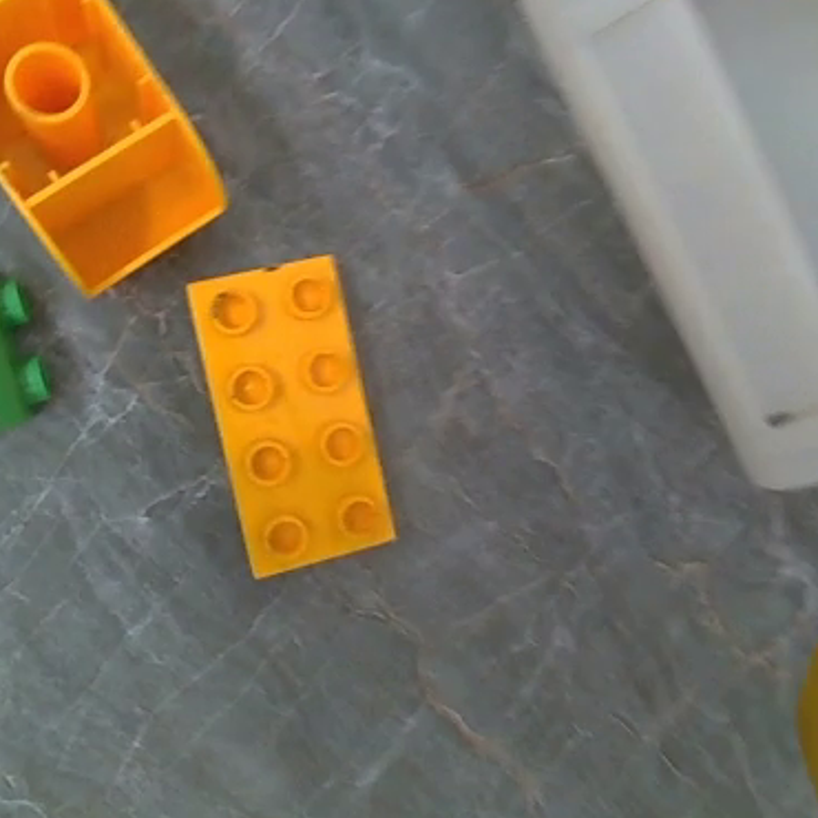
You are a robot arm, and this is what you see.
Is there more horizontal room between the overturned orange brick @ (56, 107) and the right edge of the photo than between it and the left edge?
yes
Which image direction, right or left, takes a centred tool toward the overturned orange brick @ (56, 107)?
left
